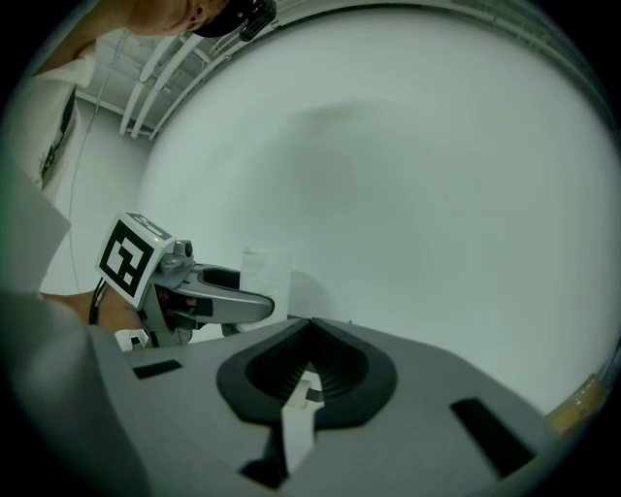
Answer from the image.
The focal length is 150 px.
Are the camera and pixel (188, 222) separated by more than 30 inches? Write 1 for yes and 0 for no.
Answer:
0
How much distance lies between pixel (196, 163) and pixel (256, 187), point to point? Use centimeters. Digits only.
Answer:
35.3
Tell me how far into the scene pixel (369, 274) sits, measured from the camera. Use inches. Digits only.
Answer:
7.7
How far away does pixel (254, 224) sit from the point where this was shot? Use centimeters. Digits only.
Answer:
26.9
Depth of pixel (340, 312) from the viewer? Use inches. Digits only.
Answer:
8.1
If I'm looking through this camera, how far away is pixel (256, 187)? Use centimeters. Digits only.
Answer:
27.3
